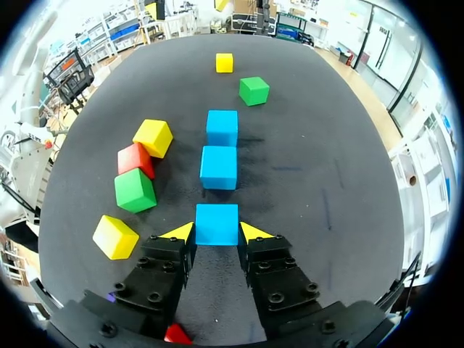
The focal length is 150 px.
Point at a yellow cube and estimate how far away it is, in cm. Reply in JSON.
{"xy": [113, 235], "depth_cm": 9.8}
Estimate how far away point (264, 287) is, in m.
0.046
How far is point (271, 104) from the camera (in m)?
0.203
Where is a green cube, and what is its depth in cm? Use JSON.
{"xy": [135, 197], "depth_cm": 11.5}
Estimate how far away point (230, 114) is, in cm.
15.4
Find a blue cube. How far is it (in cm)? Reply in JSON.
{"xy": [216, 220], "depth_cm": 10.4}
